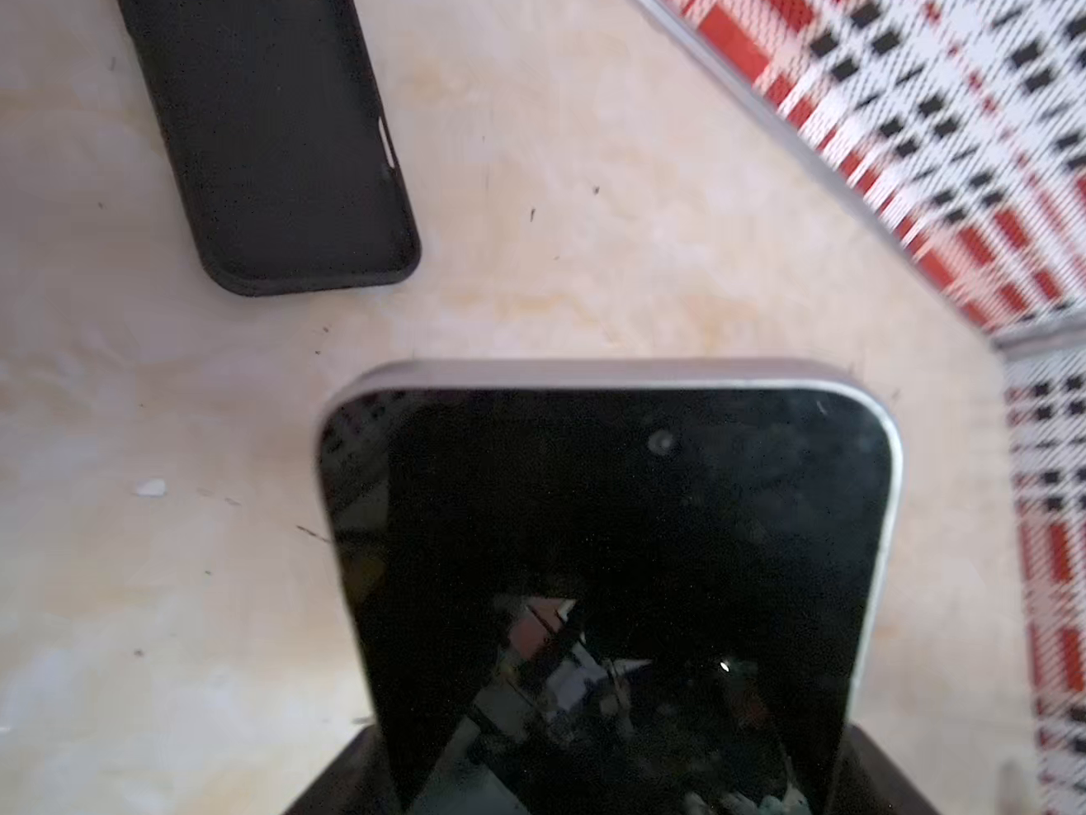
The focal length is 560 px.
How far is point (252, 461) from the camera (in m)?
0.186
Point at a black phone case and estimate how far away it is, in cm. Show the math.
Position in the image: (249, 52)
Endpoints: (166, 143), (374, 78)
Apparent size = √((374 - 166)² + (143 - 78)²) = 218 px
True size ≈ 8.0 cm
Distance from the camera = focal length · true size / apparent size = 560 · 8.0 / 218 = 20.6 cm
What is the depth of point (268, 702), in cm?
18.0
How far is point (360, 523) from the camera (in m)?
0.070
